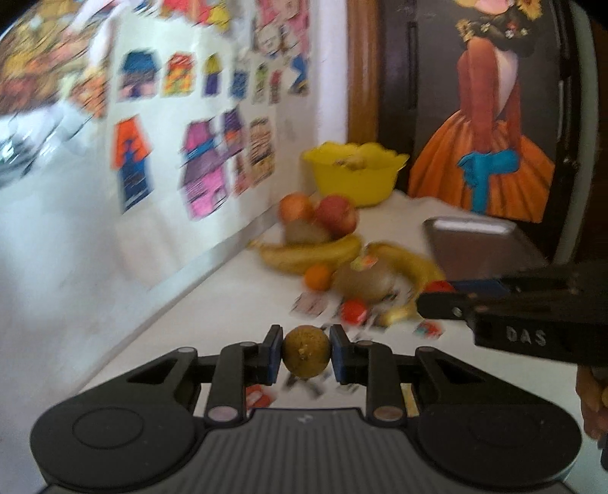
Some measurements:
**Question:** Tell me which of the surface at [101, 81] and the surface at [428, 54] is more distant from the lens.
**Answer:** the surface at [428, 54]

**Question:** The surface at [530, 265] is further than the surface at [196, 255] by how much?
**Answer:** 5.2 centimetres

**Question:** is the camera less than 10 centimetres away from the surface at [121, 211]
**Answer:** no

